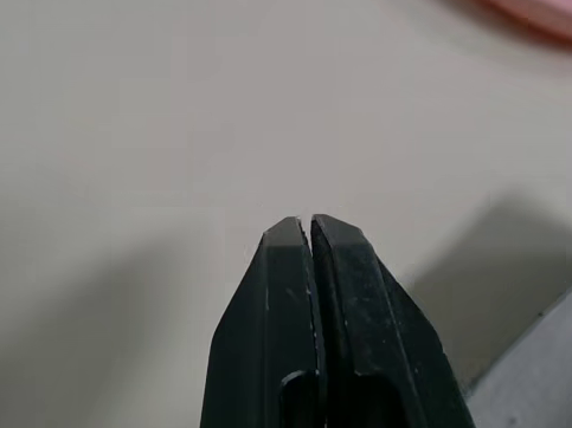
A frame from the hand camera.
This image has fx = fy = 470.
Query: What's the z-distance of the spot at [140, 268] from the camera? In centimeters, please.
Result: Depth: 15.8 cm.
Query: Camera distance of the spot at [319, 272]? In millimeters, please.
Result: 76 mm from the camera.
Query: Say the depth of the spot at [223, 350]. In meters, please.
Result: About 0.065 m.
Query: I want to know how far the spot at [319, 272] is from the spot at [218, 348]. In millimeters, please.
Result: It comes to 20 mm.
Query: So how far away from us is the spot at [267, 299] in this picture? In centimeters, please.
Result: 6.9 cm.
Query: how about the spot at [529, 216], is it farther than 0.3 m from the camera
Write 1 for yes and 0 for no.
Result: 0
